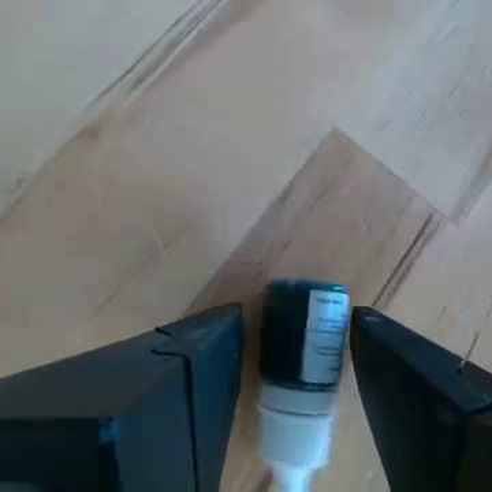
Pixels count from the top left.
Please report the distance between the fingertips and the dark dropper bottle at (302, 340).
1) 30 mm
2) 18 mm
2

